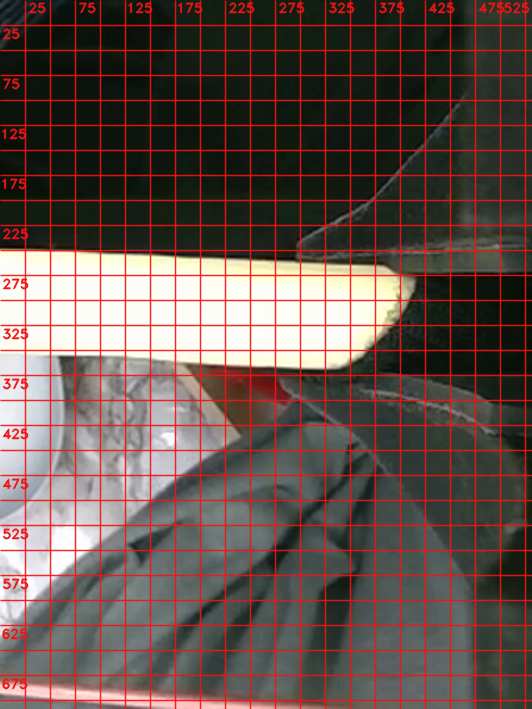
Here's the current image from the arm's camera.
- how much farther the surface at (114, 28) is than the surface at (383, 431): 331 mm.
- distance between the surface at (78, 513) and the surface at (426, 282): 557 mm.
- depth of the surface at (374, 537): 420 mm.
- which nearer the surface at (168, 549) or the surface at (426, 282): The surface at (426, 282).
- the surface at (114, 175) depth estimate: 443 mm.
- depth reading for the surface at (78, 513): 616 mm.
